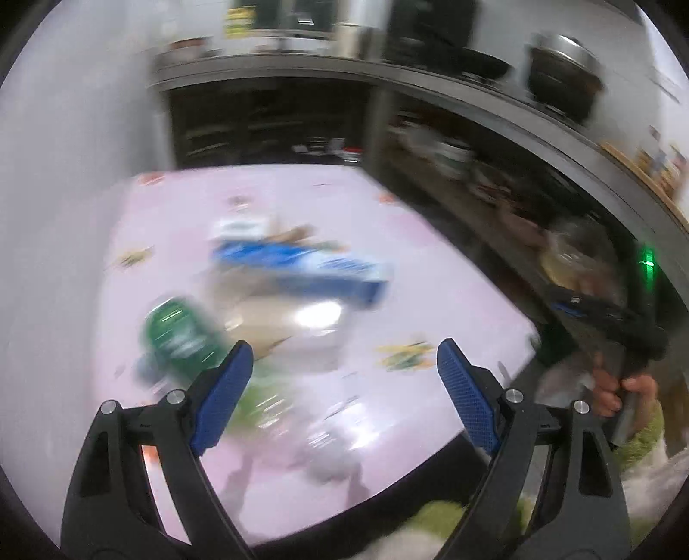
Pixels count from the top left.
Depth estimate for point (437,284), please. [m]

0.356 m

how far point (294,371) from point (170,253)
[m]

0.247 m

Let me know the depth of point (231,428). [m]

0.186 m

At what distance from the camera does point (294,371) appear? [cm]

24.0 cm

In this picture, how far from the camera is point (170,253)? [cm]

31.6 cm

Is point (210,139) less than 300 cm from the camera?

yes

